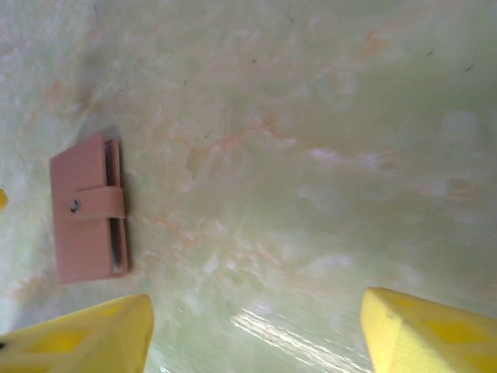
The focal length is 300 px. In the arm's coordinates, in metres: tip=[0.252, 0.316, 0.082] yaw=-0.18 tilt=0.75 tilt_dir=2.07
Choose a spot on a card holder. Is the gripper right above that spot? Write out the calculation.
Card holder: at (85, 172)
Spot straight below the gripper: (324, 273)
Error right in the image ~ -0.169 m
Error up in the image ~ 0.066 m
Image right, in the arm's axes = (cos(yaw), sin(yaw)) = (cos(-0.18), sin(-0.18)) = (0.984, -0.179)
Image up, in the arm's axes = (-sin(yaw), cos(yaw)) = (0.179, 0.984)
Move = error right * image right + error up * image up = -0.169 * (0.984, -0.179) + 0.066 * (0.179, 0.984) = (-0.154, 0.095) m
Target = tip + move = (0.252, 0.316) + (-0.154, 0.095) = (0.098, 0.411) m
Distance to move = sqrt((-0.154)**2 + 0.095**2) = 0.181 m
Lined up (within 0.02 m)? 0.181 >= 0.02, so no
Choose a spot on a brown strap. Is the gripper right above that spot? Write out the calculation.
Brown strap: at (102, 202)
Spot straight below the gripper: (324, 273)
Error right in the image ~ -0.145 m
Error up in the image ~ 0.043 m
Image right, in the arm's axes = (cos(yaw), sin(yaw)) = (cos(-0.18), sin(-0.18)) = (0.984, -0.179)
Image up, in the arm's axes = (-sin(yaw), cos(yaw)) = (0.179, 0.984)
Move = error right * image right + error up * image up = -0.145 * (0.984, -0.179) + 0.043 * (0.179, 0.984) = (-0.135, 0.068) m
Target = tip + move = (0.252, 0.316) + (-0.135, 0.068) = (0.117, 0.384) m
Distance to move = sqrt((-0.135)**2 + 0.068**2) = 0.151 m
Lined up (within 0.02 m)? 0.151 >= 0.02, so no
